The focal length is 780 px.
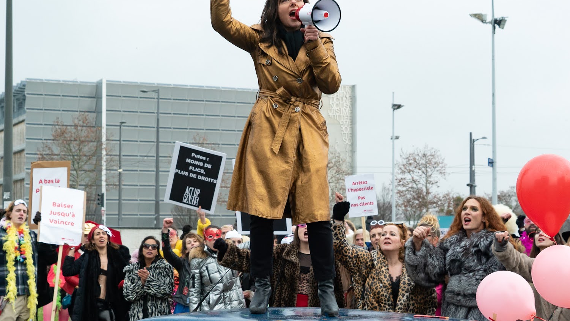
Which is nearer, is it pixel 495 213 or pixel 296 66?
pixel 296 66

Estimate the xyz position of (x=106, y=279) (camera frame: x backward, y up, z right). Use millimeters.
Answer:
(-9609, -1481, -2218)

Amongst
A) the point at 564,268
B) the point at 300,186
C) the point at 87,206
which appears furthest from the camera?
the point at 87,206

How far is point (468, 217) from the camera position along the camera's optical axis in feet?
20.5

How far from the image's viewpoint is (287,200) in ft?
15.0

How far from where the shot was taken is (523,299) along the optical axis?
11.7 feet

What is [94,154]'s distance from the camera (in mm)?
51367

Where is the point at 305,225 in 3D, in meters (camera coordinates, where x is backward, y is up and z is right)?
(-7.58, -0.63, 0.20)

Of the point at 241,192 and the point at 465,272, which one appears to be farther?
the point at 465,272

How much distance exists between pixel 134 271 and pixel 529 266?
488 centimetres

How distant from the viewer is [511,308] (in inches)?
141

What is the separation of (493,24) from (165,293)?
856 inches

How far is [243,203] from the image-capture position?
464 centimetres

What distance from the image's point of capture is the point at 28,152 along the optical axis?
71.1 metres

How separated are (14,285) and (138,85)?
6841 centimetres

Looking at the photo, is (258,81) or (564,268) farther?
(258,81)

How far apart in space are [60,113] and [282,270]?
69.0m

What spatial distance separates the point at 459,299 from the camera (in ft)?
19.4

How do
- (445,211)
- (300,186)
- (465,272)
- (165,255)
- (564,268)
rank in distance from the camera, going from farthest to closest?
(445,211) > (165,255) > (465,272) > (300,186) > (564,268)

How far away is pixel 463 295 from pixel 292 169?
7.01 feet

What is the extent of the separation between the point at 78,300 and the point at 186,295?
4.55 ft

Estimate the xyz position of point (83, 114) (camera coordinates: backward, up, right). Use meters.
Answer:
(-59.15, 3.53, -15.42)

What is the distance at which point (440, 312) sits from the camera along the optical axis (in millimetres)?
6619
